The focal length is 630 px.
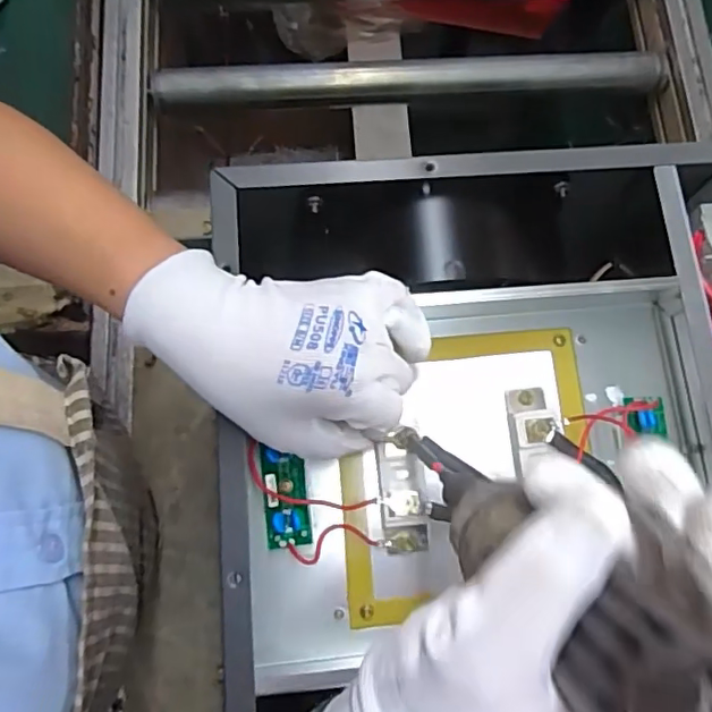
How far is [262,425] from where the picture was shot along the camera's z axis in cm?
31.8

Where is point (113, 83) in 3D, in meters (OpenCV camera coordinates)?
(-0.271, -0.307, 0.707)

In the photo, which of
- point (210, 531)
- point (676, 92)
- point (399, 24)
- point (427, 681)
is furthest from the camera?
point (399, 24)

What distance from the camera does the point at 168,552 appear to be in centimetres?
57.7

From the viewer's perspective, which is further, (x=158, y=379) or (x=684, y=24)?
(x=684, y=24)

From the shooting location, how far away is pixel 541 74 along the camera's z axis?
725mm

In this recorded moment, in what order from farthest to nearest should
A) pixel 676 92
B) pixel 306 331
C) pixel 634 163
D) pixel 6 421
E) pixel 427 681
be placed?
pixel 676 92
pixel 634 163
pixel 306 331
pixel 6 421
pixel 427 681

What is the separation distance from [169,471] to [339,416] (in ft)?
1.13

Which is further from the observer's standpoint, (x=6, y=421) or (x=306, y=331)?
(x=306, y=331)

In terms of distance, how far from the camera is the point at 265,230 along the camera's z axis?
39.8 cm

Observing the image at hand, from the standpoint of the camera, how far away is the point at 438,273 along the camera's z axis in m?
0.38

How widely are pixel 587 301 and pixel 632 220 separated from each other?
11.2 centimetres

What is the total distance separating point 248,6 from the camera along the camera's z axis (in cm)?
106.6

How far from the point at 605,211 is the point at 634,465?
317 millimetres

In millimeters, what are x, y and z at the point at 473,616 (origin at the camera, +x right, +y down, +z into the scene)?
(31, 69, 169)

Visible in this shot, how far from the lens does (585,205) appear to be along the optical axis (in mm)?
437

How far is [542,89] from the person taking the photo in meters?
0.72

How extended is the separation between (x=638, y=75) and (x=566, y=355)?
1.619 ft

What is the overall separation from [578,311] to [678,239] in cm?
7.4

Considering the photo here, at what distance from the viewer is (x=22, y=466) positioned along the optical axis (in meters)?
0.26

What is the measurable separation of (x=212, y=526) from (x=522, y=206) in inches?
15.20

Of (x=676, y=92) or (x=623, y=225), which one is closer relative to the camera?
(x=623, y=225)

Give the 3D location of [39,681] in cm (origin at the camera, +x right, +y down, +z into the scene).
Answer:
(-11.9, 12.2, 24.7)
